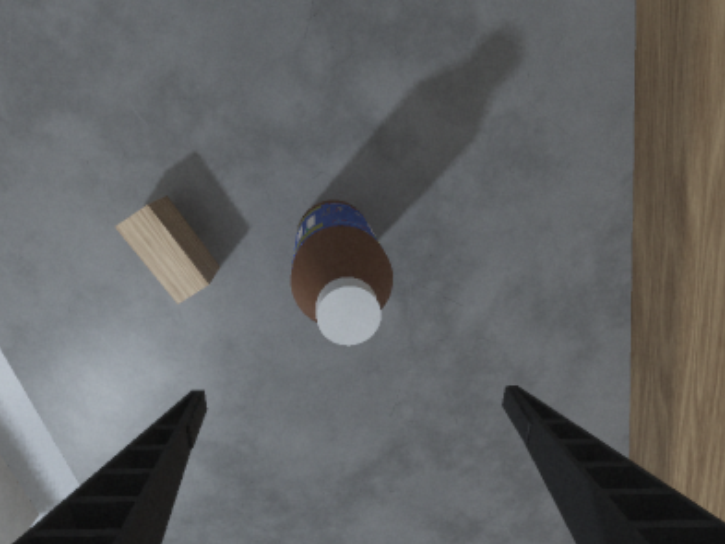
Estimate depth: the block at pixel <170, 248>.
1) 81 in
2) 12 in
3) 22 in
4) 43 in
2
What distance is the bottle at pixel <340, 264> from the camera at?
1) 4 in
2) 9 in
2
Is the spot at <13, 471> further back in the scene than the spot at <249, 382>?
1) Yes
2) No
1
